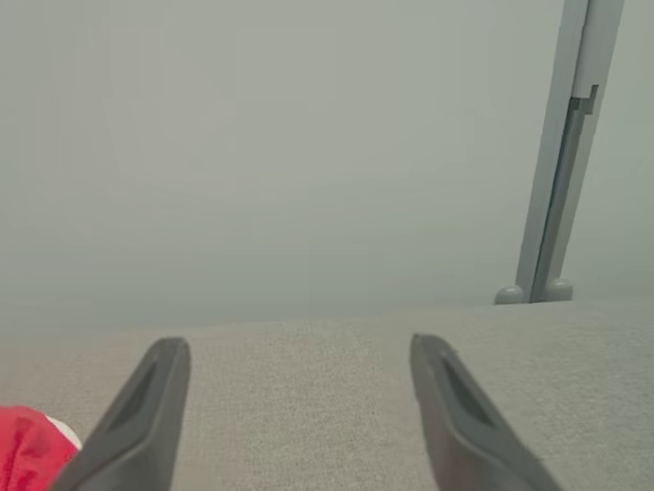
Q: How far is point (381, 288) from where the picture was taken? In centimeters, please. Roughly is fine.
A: 76 centimeters
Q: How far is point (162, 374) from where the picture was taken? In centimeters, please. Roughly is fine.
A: 9 centimeters
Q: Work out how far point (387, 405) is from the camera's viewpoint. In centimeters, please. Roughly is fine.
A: 34 centimeters
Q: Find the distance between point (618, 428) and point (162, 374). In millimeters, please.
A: 310 millimeters
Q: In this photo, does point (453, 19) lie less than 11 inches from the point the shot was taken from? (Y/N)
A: N
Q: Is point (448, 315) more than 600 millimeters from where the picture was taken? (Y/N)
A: N
